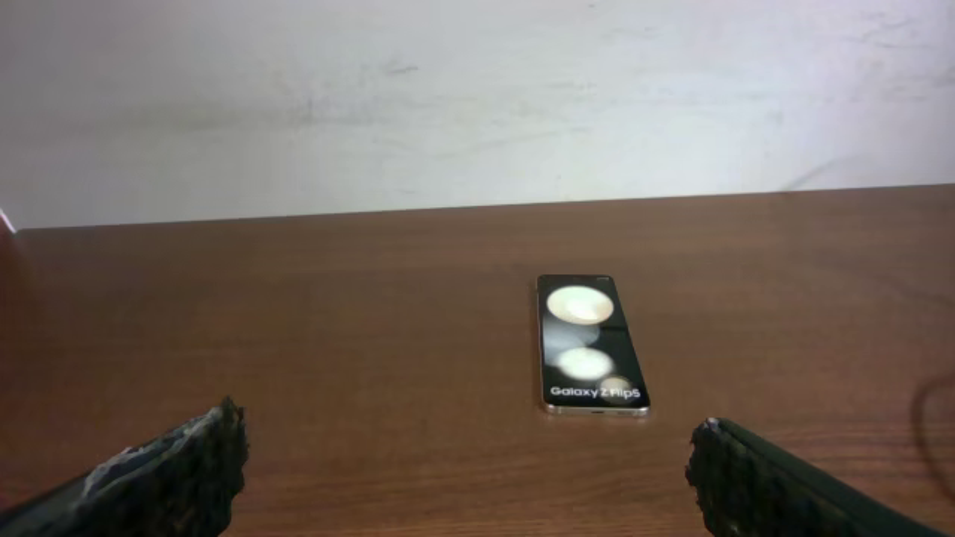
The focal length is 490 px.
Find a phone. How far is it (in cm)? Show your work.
Location: (591, 375)
Endpoints: (541, 348), (632, 343)
Apparent size = √((632 - 541)² + (348 - 343)²) = 91 px
Real size ≈ 7.0 cm
Depth = focal length × real size / apparent size = 490 × 7.0 / 91 = 37.7 cm
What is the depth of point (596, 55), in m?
0.541
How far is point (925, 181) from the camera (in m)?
0.636
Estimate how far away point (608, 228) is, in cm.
55.7
